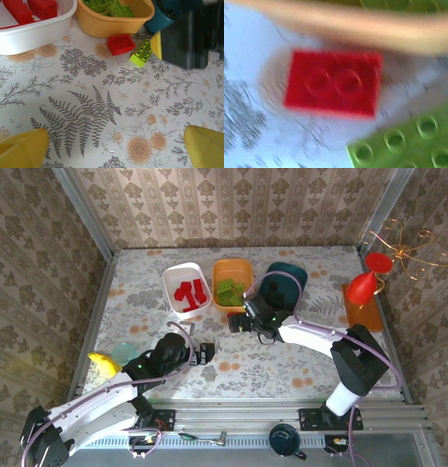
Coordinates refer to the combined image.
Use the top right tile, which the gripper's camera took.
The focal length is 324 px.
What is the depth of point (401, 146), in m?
0.147
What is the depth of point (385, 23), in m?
0.116
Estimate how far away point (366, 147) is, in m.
0.152
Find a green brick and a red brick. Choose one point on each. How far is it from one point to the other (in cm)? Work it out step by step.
Green brick: pixel (422, 148), depth ≈ 14.8 cm
Red brick: pixel (333, 82), depth ≈ 16.2 cm
Offset in the image plane ≈ 5.2 cm
Depth offset = 16.2 − 14.8 = 1.4 cm
Straight-line distance = √(offset in the image plane² + depth offset²) = √(5.2² + 1.4²) = 5.4 cm
